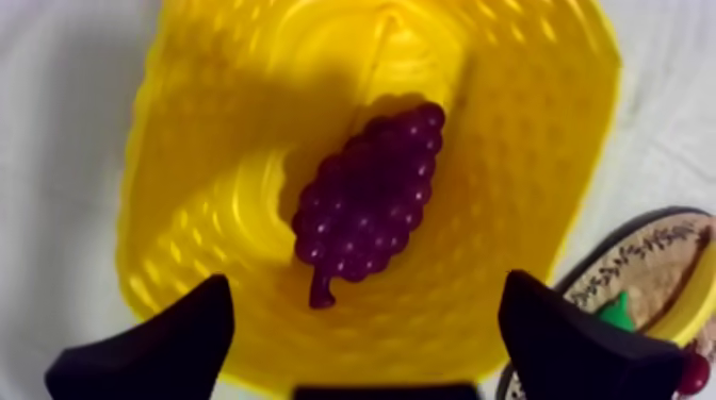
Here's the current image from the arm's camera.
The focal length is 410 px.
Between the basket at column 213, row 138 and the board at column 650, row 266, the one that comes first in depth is the basket.
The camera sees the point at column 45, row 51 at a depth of 22.9cm.
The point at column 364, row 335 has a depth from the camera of 23.1cm.
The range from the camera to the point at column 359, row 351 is 21.9cm.
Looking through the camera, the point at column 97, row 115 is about 24.7cm away.
